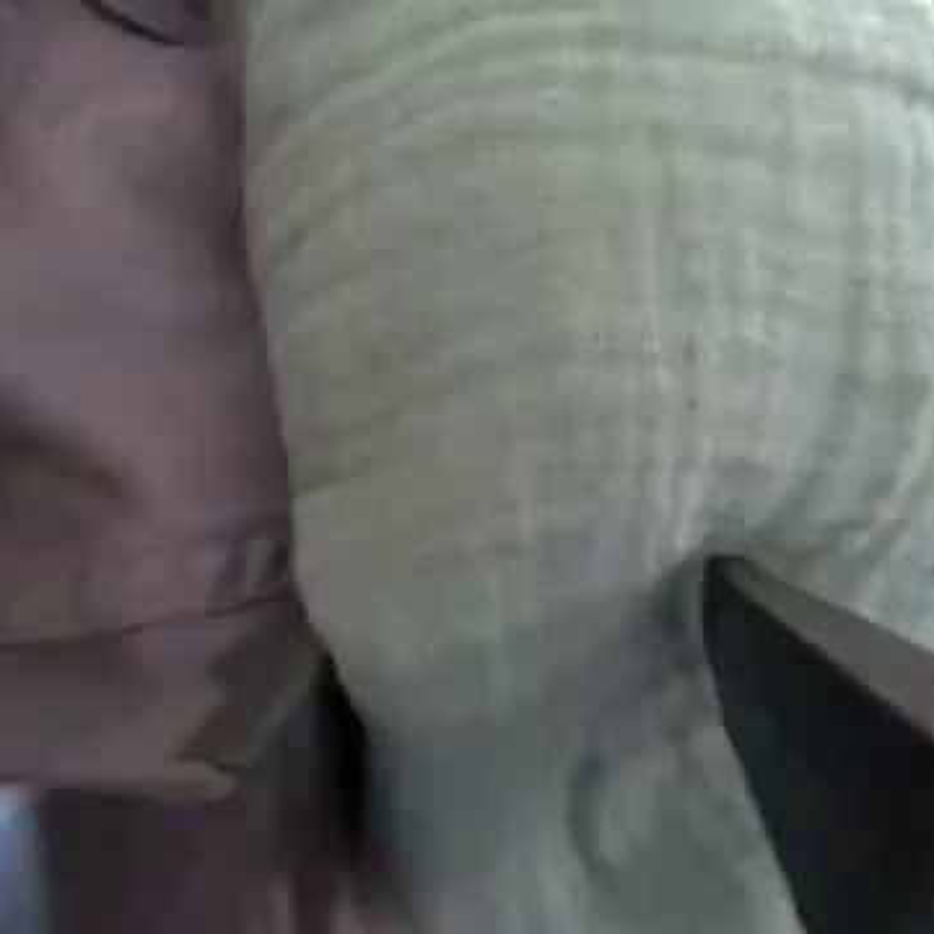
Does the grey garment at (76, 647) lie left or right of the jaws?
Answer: left
